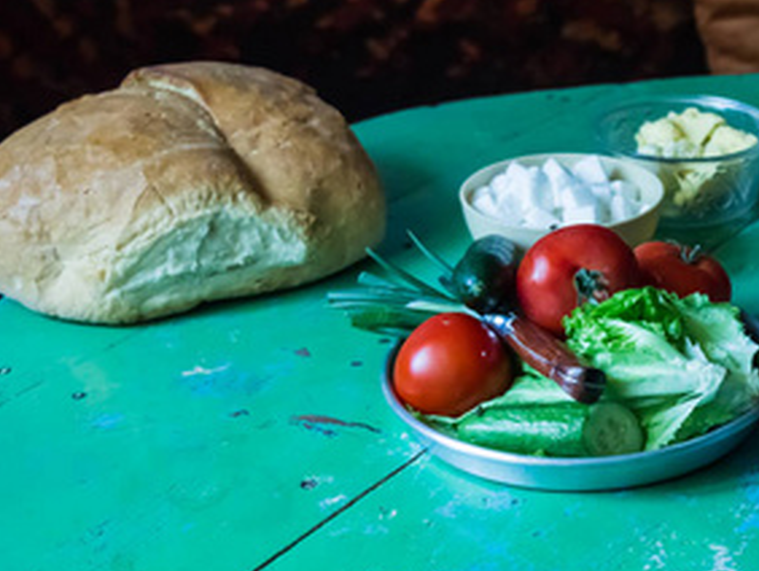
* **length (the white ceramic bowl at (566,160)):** 0.13 metres
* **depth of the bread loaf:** 1.23 metres
